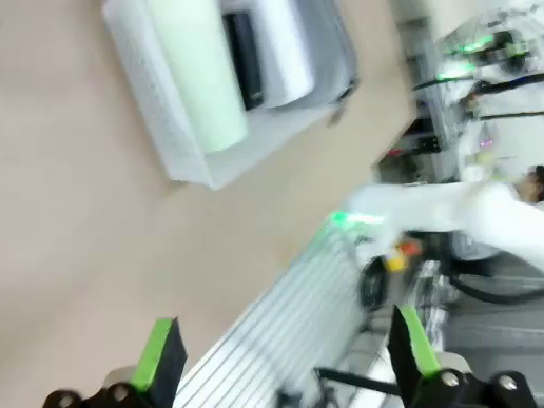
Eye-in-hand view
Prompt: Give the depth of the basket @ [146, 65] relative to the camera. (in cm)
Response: 30.1 centimetres from the camera.

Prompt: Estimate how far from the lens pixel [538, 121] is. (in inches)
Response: Depth: 92.9 inches.

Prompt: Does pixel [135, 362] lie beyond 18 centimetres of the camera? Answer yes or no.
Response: yes

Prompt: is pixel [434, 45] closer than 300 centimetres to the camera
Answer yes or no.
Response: yes

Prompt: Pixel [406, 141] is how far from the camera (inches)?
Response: Pixel [406, 141] sits about 74.2 inches away.

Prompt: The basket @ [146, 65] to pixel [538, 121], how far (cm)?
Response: Around 300.7 centimetres.

